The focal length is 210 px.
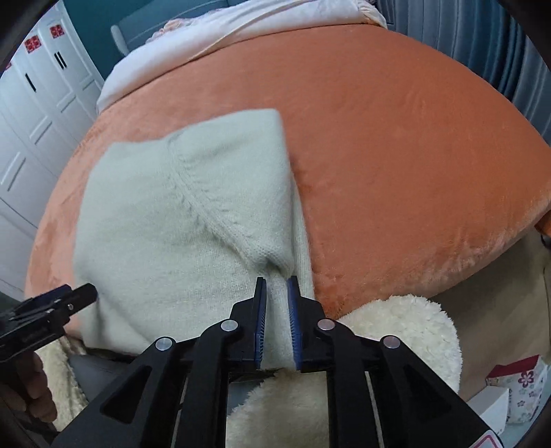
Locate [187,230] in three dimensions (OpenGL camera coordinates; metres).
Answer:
(-0.059, 0.002, -0.132)

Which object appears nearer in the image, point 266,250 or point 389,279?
point 266,250

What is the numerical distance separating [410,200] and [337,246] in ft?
0.302

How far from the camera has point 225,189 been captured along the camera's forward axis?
0.138m

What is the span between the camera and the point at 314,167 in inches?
8.61

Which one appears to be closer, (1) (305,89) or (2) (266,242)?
(2) (266,242)

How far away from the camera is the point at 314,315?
0.277 feet

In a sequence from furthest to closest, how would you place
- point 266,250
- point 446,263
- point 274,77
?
point 274,77 → point 446,263 → point 266,250

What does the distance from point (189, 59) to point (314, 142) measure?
0.920 m

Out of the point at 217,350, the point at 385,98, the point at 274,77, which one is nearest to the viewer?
the point at 217,350

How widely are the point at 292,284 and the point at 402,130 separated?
258 millimetres

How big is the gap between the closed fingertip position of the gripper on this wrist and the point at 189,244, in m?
0.064

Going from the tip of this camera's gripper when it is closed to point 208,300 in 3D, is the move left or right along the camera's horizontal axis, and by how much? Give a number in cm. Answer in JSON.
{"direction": "left", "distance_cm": 4.1}

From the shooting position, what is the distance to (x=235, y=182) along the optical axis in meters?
0.140

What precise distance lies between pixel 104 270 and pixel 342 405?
0.178m

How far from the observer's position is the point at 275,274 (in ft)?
0.389

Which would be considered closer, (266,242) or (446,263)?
(266,242)

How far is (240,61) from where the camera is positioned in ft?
1.550

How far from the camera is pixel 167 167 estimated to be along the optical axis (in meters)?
0.155

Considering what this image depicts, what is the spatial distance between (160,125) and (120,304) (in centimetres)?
39.2

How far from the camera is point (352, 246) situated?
17.4 centimetres

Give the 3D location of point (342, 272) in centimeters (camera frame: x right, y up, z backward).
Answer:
(5.3, -3.2, -16.6)

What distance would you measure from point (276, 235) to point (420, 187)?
0.171 m

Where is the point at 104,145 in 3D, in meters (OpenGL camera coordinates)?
(-0.504, 0.255, -0.431)

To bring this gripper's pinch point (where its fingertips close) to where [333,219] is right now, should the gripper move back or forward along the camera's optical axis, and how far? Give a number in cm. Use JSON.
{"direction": "forward", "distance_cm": 5.9}

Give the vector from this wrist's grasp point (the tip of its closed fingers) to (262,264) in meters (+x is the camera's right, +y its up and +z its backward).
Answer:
(-0.009, 0.019, 0.012)

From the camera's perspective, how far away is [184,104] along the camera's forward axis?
38.5cm
